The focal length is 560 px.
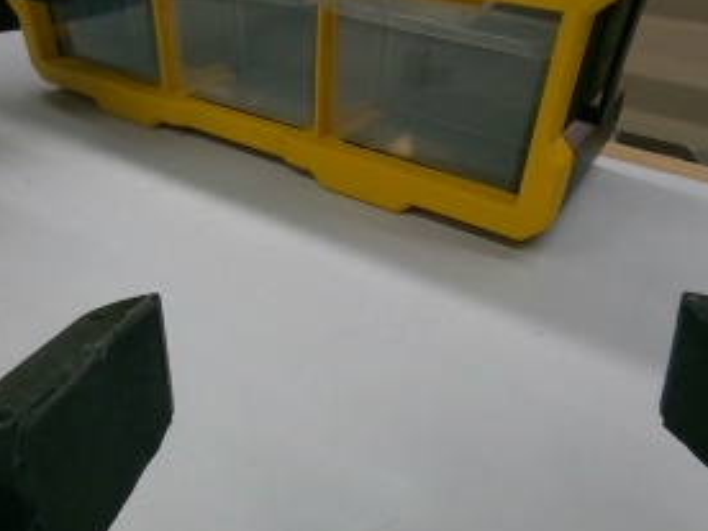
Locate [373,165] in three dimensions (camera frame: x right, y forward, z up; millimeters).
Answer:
(10, 290, 51)

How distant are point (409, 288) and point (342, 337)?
4.4cm

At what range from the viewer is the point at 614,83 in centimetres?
29.8

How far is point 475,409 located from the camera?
18.7 cm

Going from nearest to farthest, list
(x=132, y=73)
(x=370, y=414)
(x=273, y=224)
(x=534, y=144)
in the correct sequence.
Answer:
(x=370, y=414) → (x=534, y=144) → (x=273, y=224) → (x=132, y=73)

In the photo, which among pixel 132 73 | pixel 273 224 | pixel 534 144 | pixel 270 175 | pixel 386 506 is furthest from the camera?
pixel 132 73

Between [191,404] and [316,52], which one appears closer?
[191,404]

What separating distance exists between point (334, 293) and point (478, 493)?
104mm

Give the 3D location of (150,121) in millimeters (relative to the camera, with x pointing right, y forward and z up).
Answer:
(-134, 374, 95)

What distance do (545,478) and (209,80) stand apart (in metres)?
0.296

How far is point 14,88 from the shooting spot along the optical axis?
0.431m

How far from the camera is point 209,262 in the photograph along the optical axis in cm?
25.1

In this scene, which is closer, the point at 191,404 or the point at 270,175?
the point at 191,404

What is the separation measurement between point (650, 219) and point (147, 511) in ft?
0.941

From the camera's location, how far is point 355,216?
29.3 centimetres

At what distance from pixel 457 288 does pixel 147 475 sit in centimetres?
14.4

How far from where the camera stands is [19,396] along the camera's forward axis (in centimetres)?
6.2

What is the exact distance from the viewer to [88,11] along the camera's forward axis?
383 millimetres

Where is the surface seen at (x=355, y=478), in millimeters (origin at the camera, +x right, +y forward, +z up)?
(0, 162, -63)

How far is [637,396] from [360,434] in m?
0.101

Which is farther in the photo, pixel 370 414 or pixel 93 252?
pixel 93 252

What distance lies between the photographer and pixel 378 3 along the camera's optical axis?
254 millimetres

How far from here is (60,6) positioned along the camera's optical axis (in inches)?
15.60
